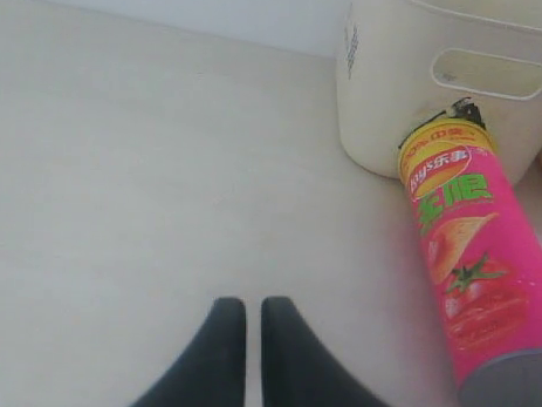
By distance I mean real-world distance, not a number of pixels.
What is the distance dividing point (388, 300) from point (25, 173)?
0.263 metres

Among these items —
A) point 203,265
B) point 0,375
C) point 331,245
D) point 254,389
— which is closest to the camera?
point 254,389

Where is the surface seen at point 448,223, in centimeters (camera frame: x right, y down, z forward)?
(10.4, 1.2, 34.0)

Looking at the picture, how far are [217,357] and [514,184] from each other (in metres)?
0.457

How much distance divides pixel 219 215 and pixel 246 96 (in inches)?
7.29

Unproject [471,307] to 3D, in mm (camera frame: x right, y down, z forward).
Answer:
(101, 53, 295)

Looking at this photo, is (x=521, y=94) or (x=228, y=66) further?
(x=228, y=66)

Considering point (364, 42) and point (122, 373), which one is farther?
point (364, 42)

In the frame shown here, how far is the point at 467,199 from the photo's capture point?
34.9 centimetres

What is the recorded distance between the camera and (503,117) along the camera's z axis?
0.426 metres

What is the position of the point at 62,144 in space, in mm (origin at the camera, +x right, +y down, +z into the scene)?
(-159, -45, 438)

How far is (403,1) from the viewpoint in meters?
0.391

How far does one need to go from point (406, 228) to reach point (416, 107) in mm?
89

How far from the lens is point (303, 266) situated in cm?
37.9

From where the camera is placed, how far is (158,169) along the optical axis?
0.435 metres

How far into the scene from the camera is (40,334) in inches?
11.93

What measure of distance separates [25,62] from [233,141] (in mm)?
213

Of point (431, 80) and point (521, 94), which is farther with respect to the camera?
point (521, 94)

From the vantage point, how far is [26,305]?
0.315 meters

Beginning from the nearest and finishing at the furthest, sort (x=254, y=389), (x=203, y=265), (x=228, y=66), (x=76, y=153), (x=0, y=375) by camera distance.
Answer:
(x=254, y=389) → (x=0, y=375) → (x=203, y=265) → (x=76, y=153) → (x=228, y=66)

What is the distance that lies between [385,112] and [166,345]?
24.2 cm

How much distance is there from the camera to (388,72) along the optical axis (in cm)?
42.3

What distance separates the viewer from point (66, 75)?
1.718ft
